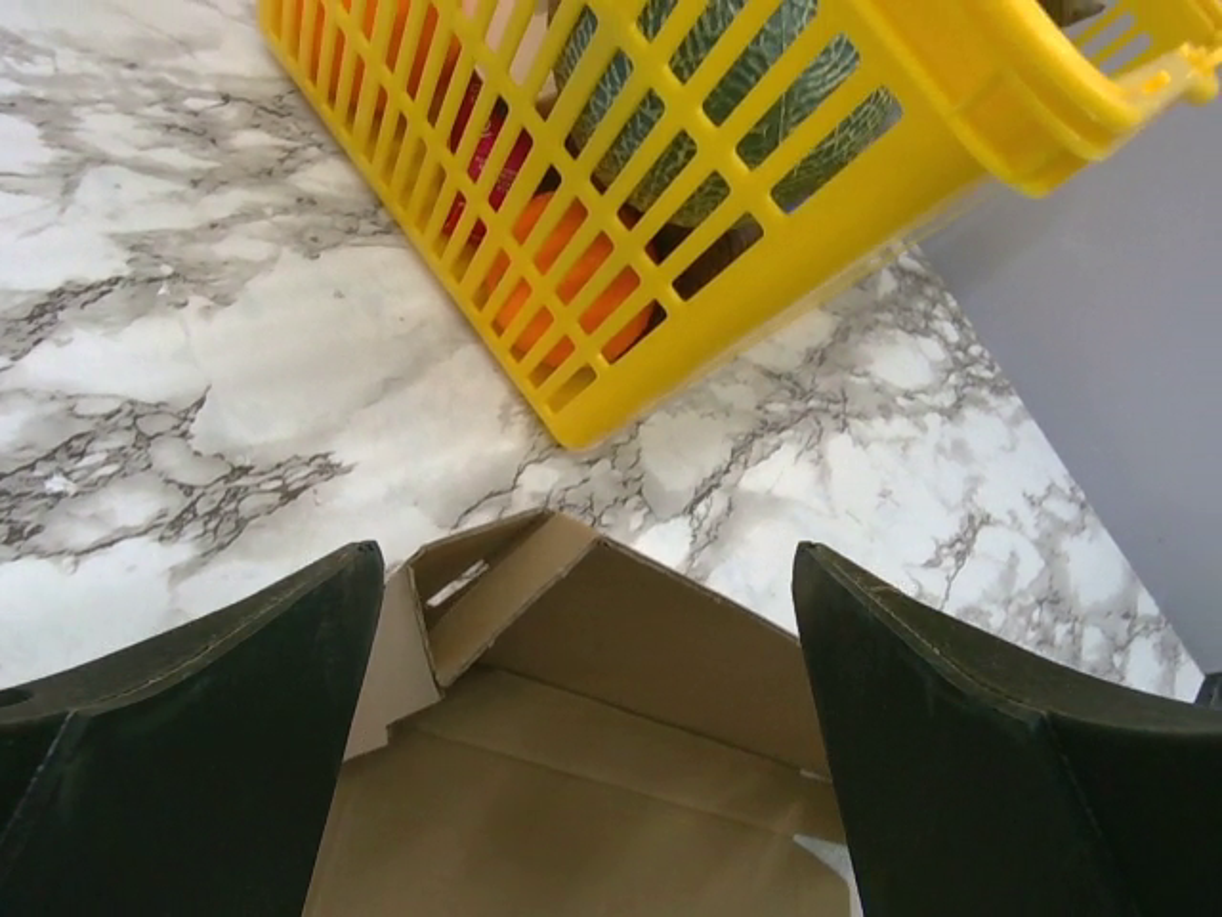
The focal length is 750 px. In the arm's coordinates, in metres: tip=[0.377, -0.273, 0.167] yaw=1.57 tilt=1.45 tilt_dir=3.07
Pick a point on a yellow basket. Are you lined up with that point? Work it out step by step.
Yellow basket: pixel (1016, 100)
Going straight down, the gripper lands at: (377, 717)
Gap right in the image ≈ 0.051 m
Gap up in the image ≈ 0.080 m
Image right, in the arm's axes = (cos(yaw), sin(yaw)) = (cos(1.57), sin(1.57)) = (0.001, 1.000)
Image up, in the arm's axes = (-sin(yaw), cos(yaw)) = (-1.000, 0.001)
Move = gap right × image right + gap up × image up = 0.051 × (0.001, 1.000) + 0.080 × (-1.000, 0.001) = (-0.080, 0.051) m
New position = tip + move = (0.377, -0.273) + (-0.080, 0.051) = (0.297, -0.222) m
Distance to move = √((-0.080)² + 0.051²) = 0.095 m
Lined up (within 0.02 m)? 0.095 ≥ 0.02, so no
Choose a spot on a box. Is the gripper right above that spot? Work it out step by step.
Box: pixel (583, 736)
Going straight down, the gripper lands at: (377, 717)
Gap right in the image ≈ 0.081 m
Gap up in the image ≈ 0.003 m
Image right, in the arm's axes = (cos(yaw), sin(yaw)) = (cos(1.57), sin(1.57)) = (0.001, 1.000)
Image up, in the arm's axes = (-sin(yaw), cos(yaw)) = (-1.000, 0.001)
Move = gap right × image right + gap up × image up = 0.081 × (0.001, 1.000) + 0.003 × (-1.000, 0.001) = (-0.003, 0.081) m
New position = tip + move = (0.377, -0.273) + (-0.003, 0.081) = (0.374, -0.192) m
Distance to move = √((-0.003)² + 0.081²) = 0.081 m
Lined up (within 0.02 m)? 0.081 ≥ 0.02, so no
